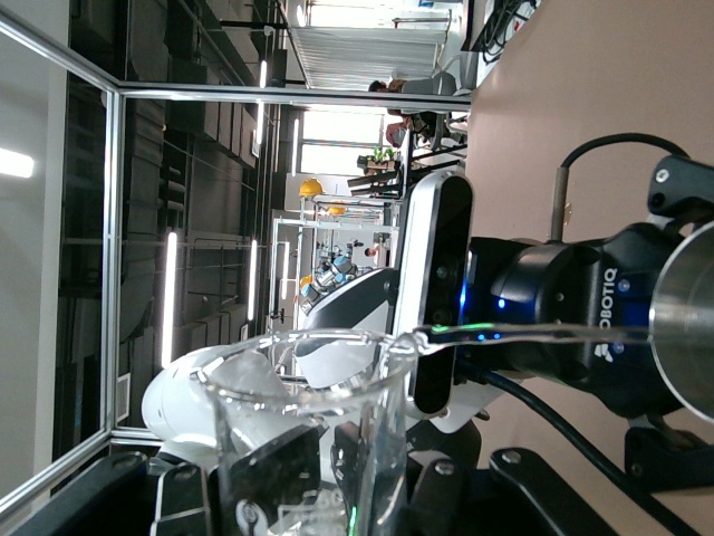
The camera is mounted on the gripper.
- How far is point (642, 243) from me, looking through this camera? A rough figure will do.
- 18 cm.
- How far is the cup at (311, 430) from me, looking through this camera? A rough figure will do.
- 11 cm.
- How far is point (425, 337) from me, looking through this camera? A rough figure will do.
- 21 cm.
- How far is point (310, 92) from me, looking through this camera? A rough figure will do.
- 135 cm.
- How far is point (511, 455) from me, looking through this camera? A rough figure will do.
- 10 cm.
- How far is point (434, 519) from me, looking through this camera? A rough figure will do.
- 9 cm.
